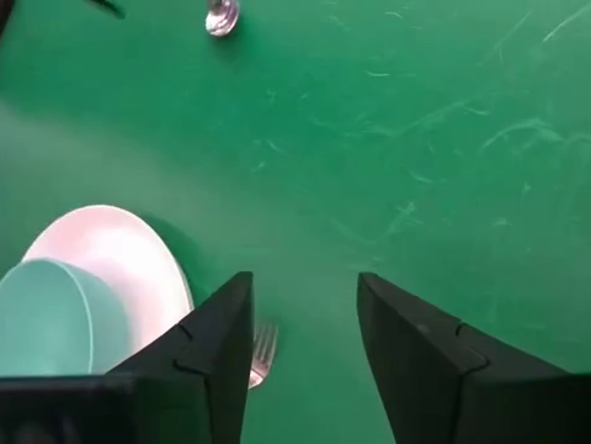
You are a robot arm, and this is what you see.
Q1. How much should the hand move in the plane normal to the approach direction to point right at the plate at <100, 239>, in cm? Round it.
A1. In the gripper's frame, pointing the fingers straight at the plate at <100, 239> calls for a shift of 19 centimetres to the left and 10 centimetres down.

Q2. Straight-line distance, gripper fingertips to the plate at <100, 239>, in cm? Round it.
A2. From the fingertips, the distance to the plate at <100, 239> comes to 34 centimetres.

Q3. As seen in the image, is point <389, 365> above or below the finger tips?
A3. In the image, point <389, 365> is below the finger tips.

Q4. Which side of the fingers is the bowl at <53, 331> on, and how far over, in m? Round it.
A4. The off-center distance of the bowl at <53, 331> from the gripper centerline is 0.22 metres to the left.

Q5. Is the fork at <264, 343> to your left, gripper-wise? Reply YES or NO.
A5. YES

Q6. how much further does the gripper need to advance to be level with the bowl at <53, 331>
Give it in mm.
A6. Moving straight along its axis, the tool tip reaches the level of the bowl at <53, 331> after 213 millimetres.

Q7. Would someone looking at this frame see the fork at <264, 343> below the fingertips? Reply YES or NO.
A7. YES.

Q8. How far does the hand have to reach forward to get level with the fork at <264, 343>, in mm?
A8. To be level with the fork at <264, 343>, the gripper must still advance 170 millimetres.

